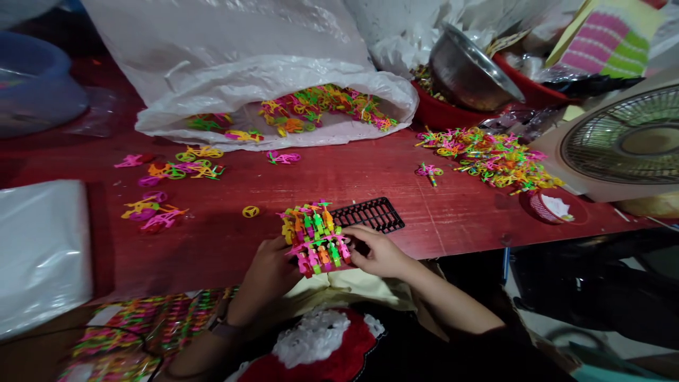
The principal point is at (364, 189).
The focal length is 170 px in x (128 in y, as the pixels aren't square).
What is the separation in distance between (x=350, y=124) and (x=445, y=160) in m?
0.344

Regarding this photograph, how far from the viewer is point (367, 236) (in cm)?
27.6

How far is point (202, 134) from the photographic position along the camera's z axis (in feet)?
1.226

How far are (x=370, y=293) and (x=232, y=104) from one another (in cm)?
57.9

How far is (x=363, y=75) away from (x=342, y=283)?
24.18 inches

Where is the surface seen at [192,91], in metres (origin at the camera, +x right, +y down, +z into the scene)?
(-0.294, -0.223, 0.284)

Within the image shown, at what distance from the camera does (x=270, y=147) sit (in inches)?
16.96

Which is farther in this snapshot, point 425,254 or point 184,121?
point 184,121

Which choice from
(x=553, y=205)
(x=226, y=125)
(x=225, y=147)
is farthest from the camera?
(x=553, y=205)

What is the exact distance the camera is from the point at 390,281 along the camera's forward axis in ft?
1.340

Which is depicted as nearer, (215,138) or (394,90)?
(215,138)

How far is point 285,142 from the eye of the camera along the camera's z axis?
0.439 m

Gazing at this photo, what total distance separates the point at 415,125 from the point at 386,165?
254 millimetres

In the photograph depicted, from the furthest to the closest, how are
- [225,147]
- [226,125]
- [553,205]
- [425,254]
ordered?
[553,205]
[226,125]
[225,147]
[425,254]

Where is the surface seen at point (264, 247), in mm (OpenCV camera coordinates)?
(-172, 128, 285)

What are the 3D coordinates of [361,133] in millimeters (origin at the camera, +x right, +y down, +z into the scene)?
(-9, -237, 523)

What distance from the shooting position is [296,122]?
0.479 meters

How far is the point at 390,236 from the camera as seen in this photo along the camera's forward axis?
0.367 metres

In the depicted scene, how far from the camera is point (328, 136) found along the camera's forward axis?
1.617 feet

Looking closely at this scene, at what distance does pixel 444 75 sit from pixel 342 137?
1.044 ft

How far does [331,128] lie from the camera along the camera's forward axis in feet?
1.709

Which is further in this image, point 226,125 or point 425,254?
point 226,125

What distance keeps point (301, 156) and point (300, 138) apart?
8.4 centimetres
